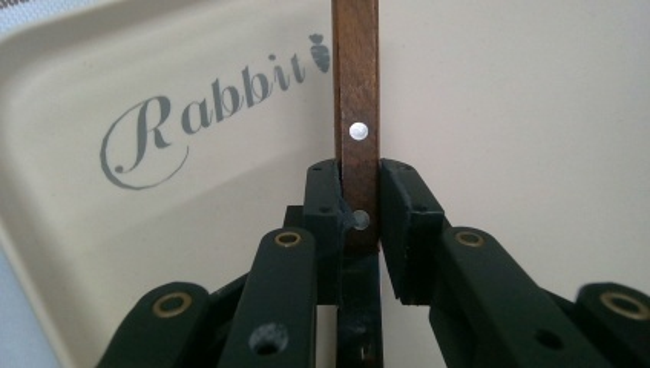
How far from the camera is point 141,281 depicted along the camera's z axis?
0.11 metres

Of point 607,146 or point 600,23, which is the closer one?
point 607,146

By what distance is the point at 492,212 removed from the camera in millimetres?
140

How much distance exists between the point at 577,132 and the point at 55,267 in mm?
222

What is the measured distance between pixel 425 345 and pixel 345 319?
4.5cm

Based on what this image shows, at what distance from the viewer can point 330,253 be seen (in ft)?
0.24

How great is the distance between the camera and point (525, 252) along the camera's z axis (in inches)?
5.41

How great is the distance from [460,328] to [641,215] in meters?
0.15

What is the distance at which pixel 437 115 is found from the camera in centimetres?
15.0

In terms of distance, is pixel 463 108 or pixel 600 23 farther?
pixel 600 23

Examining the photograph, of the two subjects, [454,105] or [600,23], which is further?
[600,23]

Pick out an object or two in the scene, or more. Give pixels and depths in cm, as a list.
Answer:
- wooden-handled utensil (356, 92): 9.3 cm
- cream rabbit tray (520, 115): 15.9 cm

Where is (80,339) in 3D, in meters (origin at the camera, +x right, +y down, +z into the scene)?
(-0.074, 0.047, 0.099)

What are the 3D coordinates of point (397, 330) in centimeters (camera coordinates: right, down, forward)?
(2.5, 5.0, 11.3)

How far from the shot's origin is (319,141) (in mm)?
134

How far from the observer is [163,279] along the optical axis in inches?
4.26

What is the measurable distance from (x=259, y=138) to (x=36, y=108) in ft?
0.26

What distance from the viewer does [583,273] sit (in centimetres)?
13.9
